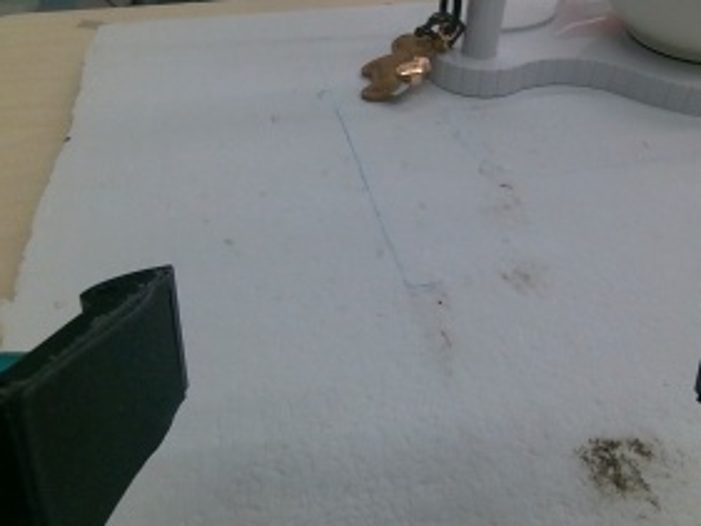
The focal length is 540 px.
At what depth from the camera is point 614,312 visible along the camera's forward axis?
0.615ft

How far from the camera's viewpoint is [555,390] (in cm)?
16.7

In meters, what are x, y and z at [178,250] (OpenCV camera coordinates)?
(-0.066, -0.005, 0.213)

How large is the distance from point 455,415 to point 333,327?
51 mm

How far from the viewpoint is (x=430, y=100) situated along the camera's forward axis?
0.945 ft

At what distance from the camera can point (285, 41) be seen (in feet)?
1.112

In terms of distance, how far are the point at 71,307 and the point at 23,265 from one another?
0.032m

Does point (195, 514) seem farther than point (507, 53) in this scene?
No

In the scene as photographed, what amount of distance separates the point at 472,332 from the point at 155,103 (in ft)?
0.679

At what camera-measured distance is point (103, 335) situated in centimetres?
7.1

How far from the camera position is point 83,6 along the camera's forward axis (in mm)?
1934

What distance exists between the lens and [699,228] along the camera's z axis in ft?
0.712

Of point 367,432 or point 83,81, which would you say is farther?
point 83,81

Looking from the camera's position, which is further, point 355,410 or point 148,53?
point 148,53

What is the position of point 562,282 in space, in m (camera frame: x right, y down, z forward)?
(0.080, 0.007, 0.198)

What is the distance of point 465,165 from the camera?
0.815 feet

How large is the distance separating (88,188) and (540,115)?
0.721 ft
